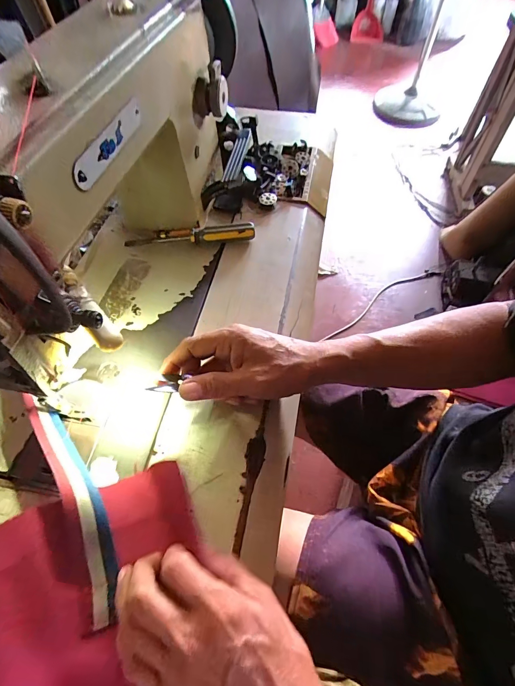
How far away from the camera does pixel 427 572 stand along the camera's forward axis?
1.153 ft

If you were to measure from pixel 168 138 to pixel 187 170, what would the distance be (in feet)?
0.151

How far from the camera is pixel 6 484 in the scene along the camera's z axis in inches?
11.86

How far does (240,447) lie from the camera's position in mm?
316

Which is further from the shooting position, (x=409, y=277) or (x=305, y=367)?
(x=409, y=277)

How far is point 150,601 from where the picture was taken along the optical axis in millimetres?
214

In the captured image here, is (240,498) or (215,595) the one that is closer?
(215,595)

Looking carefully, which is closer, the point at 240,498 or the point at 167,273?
the point at 240,498

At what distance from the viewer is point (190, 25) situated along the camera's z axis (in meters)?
0.364

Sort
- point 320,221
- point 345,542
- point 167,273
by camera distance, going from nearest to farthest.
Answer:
point 345,542
point 167,273
point 320,221

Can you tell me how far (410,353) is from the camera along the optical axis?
327 millimetres

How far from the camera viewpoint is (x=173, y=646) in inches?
8.11

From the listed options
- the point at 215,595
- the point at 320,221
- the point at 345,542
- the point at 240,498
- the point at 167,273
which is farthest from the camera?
the point at 320,221

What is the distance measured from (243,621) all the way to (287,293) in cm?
31.0

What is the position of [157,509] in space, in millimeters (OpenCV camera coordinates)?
(-81, 135, 280)

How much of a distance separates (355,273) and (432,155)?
1.256 m

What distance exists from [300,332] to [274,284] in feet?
0.222

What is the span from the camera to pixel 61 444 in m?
0.300

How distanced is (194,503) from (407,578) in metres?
0.240

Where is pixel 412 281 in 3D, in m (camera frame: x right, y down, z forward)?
(0.648, -0.259, 1.453)

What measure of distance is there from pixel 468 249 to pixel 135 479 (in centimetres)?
166.6

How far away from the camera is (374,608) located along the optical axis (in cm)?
33.8

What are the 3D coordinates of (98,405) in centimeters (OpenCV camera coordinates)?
(-15.6, 6.1, 33.9)
